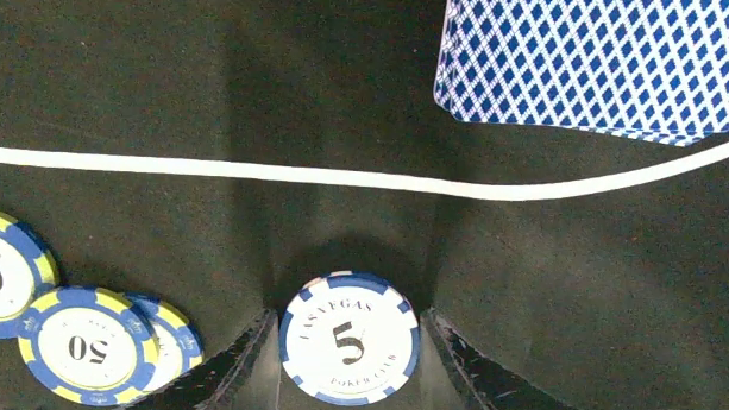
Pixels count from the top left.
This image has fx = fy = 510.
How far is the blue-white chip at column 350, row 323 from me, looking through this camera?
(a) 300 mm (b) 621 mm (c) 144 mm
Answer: c
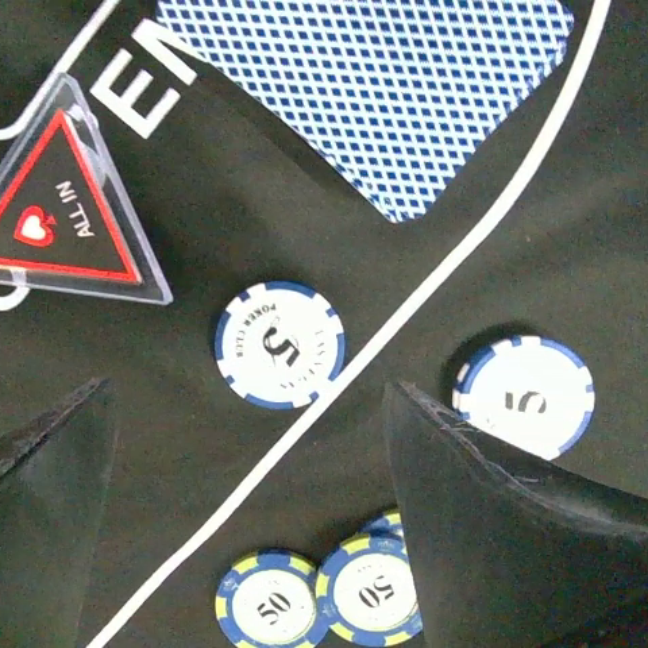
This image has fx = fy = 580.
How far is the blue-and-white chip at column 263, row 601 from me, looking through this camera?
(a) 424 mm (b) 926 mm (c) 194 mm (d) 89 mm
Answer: c
